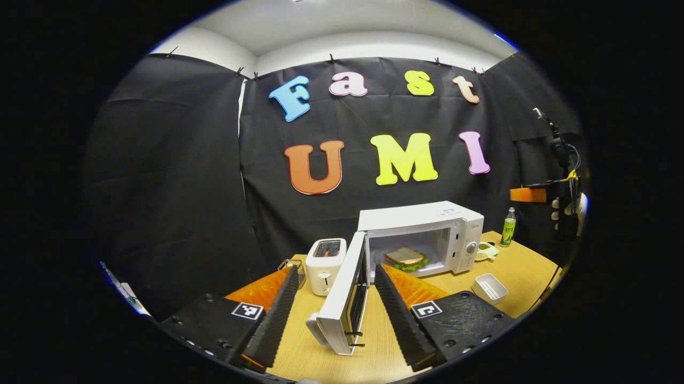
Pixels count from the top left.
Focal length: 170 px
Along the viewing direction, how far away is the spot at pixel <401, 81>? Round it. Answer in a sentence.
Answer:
In this image, the depth of the spot at pixel <401, 81> is roughly 75 cm.
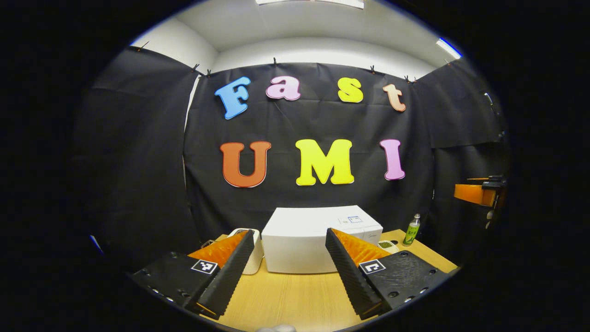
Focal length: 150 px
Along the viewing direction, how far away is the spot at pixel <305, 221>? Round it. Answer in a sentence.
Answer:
In this image, the depth of the spot at pixel <305, 221> is roughly 48 cm.
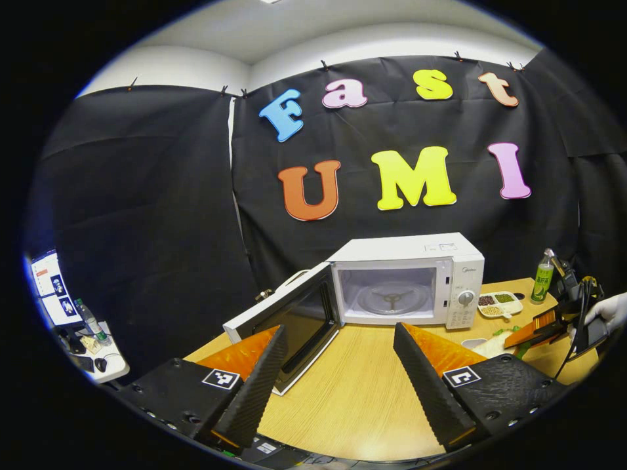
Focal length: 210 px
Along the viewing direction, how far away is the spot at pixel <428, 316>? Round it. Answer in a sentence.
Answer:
In this image, the depth of the spot at pixel <428, 316> is roughly 45 cm.
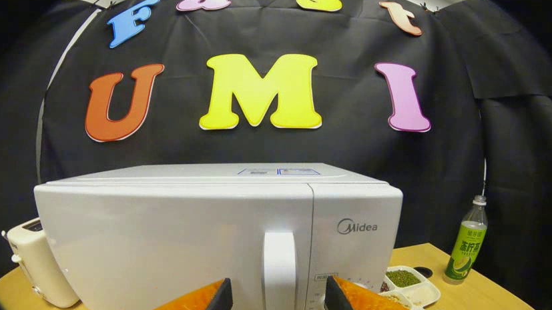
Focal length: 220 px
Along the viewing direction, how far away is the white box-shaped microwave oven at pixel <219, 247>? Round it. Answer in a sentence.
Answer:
In this image, the depth of the white box-shaped microwave oven at pixel <219, 247> is roughly 13 cm.
